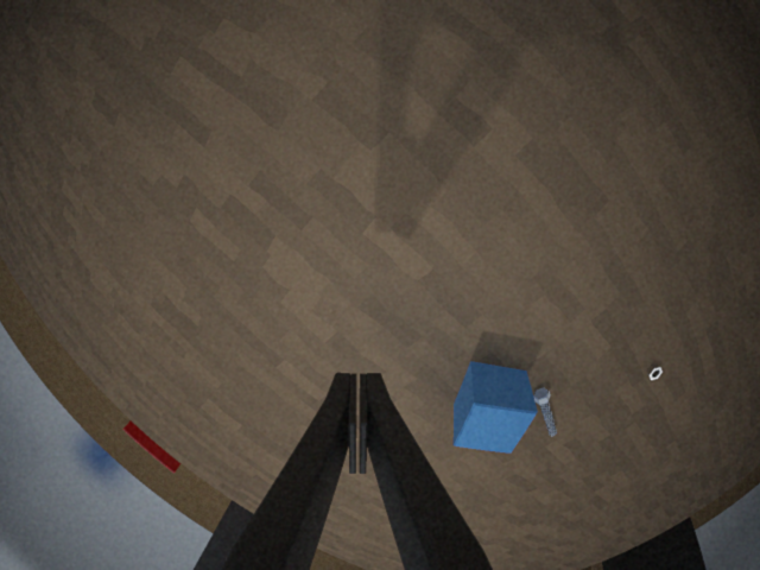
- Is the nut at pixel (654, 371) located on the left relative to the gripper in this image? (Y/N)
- N
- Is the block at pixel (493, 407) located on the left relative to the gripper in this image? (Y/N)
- N
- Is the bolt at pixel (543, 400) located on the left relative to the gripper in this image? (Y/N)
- N
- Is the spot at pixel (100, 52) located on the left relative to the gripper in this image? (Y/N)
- Y
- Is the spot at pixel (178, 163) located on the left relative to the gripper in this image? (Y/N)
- Y
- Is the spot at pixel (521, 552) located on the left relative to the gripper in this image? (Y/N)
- N
